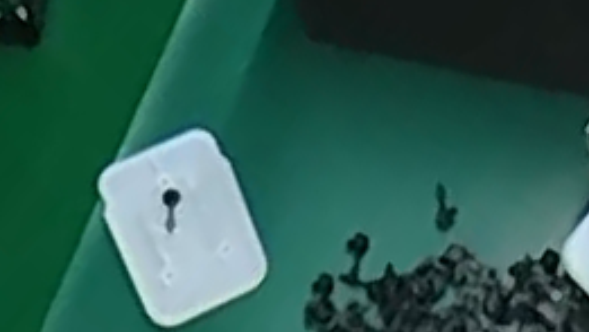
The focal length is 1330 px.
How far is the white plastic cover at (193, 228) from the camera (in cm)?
46.1
